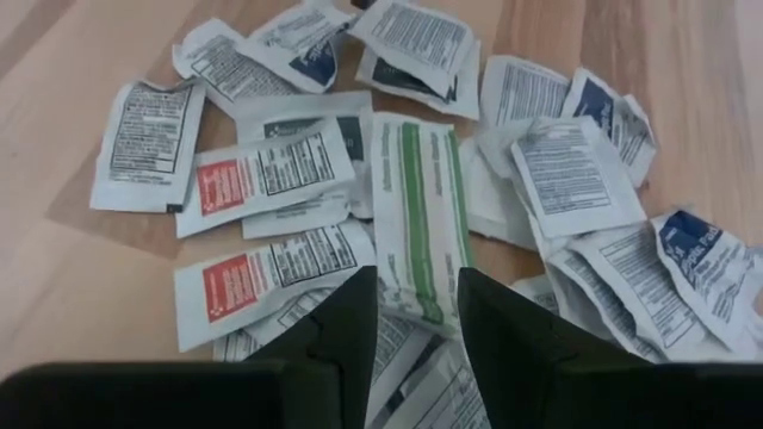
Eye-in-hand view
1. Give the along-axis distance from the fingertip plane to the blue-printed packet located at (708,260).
0.036 m.
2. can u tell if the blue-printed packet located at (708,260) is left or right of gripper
Right.
